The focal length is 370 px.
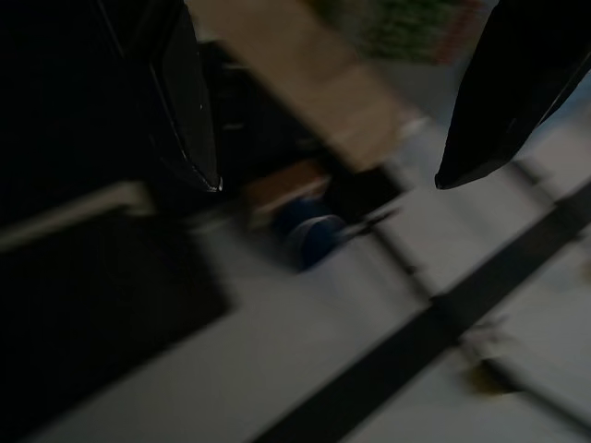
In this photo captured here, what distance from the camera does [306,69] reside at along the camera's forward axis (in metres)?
0.343

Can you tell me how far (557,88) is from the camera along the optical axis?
0.073m

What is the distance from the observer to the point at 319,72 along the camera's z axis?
1.157ft

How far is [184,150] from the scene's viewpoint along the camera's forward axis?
0.081 meters

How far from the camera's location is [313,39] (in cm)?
31.6

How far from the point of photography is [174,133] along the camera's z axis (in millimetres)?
76

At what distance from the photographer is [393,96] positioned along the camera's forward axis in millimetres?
351

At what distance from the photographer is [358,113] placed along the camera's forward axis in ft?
1.195

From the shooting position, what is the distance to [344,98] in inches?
14.52
